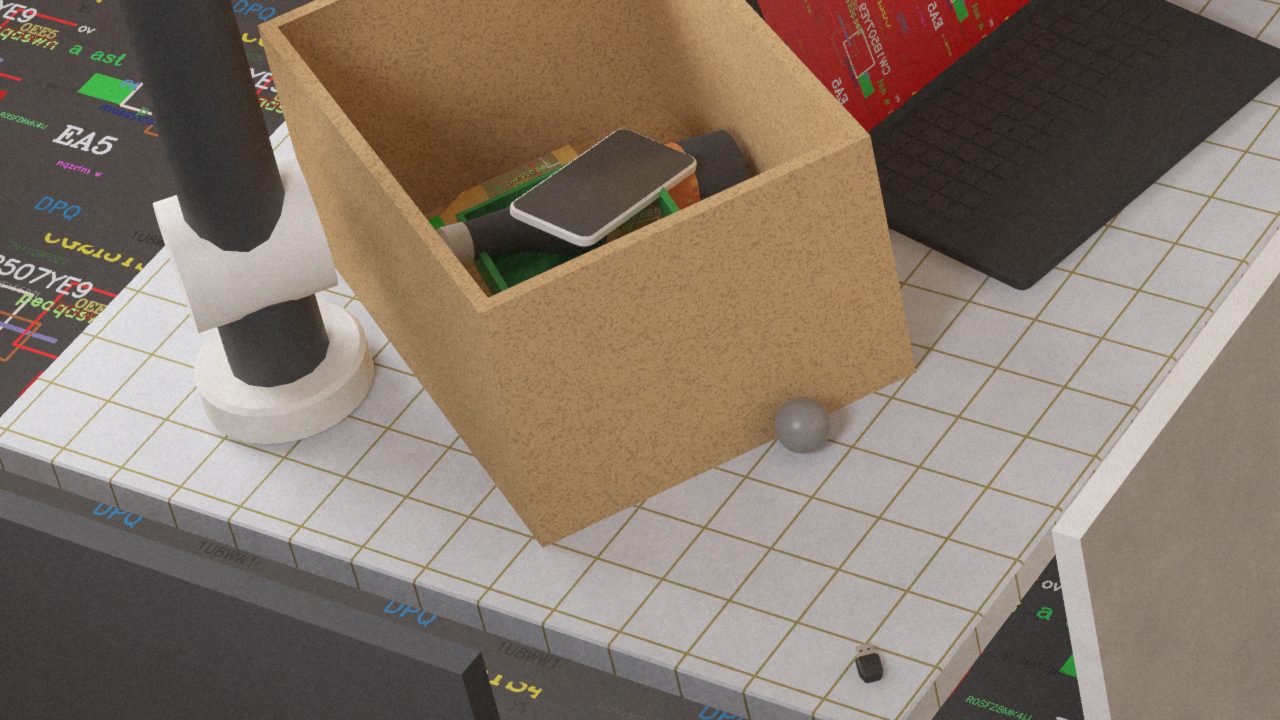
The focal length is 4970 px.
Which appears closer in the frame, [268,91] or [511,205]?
[511,205]

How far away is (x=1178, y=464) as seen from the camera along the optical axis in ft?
10.17

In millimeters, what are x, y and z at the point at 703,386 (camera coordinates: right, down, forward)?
(44, 18, 3462)

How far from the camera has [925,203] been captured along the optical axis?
12.021ft

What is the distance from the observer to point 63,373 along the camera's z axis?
12.201ft

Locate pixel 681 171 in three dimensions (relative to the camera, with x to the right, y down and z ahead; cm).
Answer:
(3.0, -13.7, 359.9)

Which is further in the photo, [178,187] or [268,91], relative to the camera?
[268,91]

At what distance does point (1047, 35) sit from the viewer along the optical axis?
3787 mm

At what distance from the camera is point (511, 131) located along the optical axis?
377.1 centimetres

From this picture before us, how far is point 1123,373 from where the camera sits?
3.50 m

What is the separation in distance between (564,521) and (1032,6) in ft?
2.05

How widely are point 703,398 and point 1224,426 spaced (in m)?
0.46

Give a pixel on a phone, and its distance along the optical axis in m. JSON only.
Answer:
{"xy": [603, 187], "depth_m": 3.571}

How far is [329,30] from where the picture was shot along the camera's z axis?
3.64 meters

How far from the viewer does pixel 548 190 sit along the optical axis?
3.56 m

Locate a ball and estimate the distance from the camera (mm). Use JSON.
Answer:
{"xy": [802, 425], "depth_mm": 3475}

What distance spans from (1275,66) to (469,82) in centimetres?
60.3

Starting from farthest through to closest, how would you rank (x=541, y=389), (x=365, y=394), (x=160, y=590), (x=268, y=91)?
(x=268, y=91) → (x=365, y=394) → (x=541, y=389) → (x=160, y=590)

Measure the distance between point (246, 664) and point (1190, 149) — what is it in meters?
1.04
